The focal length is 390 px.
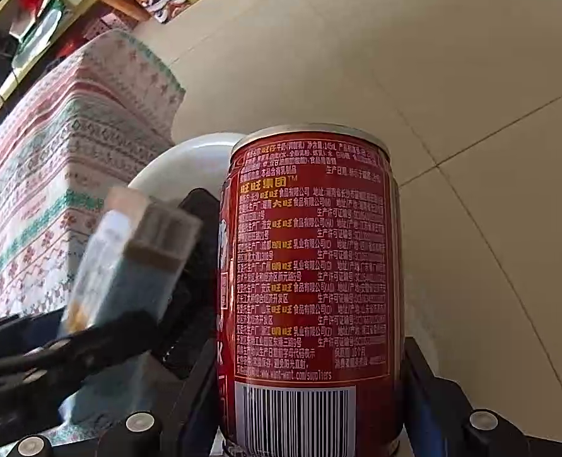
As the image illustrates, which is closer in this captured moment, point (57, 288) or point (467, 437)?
point (467, 437)

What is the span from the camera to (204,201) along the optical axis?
245mm

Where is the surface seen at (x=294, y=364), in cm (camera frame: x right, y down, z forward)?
(0.3, 3.0, 8.1)

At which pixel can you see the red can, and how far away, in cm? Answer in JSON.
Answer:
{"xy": [310, 296], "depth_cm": 8.4}

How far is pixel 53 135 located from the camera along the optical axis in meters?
0.347

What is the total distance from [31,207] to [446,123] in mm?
514

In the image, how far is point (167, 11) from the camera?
90.7cm

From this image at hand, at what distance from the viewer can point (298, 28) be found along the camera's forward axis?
0.695 meters

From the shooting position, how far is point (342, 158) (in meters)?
0.092

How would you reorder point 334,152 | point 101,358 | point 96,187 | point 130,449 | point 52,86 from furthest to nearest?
point 52,86 → point 96,187 → point 101,358 → point 334,152 → point 130,449

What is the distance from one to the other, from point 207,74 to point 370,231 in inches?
30.32

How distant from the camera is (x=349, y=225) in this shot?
0.088 meters

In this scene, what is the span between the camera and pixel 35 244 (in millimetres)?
287

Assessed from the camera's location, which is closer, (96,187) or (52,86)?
(96,187)

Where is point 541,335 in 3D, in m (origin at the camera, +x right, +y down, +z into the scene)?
(0.293, 0.119, 0.355)

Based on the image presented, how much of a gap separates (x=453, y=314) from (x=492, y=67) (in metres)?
0.373

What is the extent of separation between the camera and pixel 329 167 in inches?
3.57

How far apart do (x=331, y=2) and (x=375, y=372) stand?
0.780 meters
